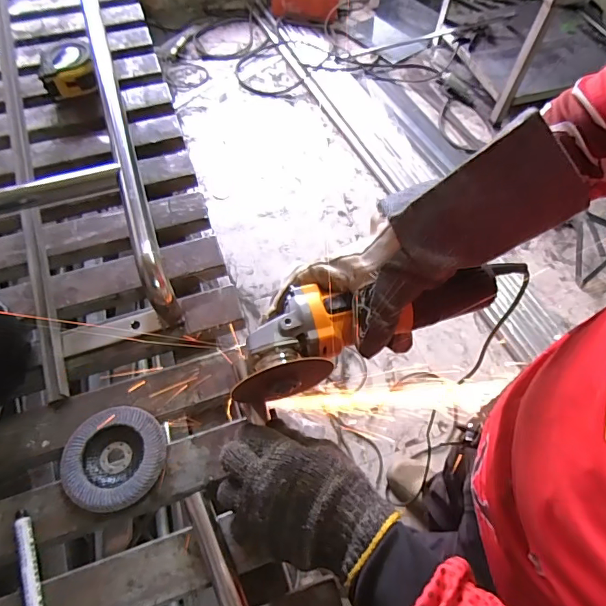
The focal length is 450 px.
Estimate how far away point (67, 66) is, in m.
0.625
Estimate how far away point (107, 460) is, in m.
0.405
